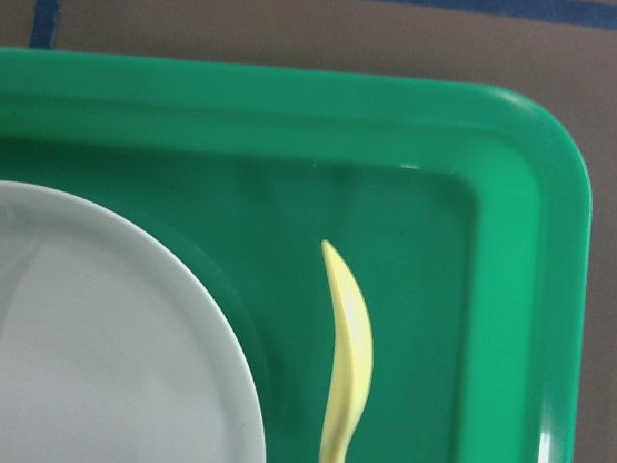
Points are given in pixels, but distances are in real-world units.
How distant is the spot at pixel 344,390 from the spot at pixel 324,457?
approx. 2.0 centimeters
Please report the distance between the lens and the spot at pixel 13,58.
approx. 15.6 centimeters
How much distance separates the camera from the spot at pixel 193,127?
approx. 17.4 centimeters
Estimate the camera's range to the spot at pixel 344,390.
approx. 15.2 centimeters
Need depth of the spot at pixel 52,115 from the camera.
approx. 17.1 centimeters
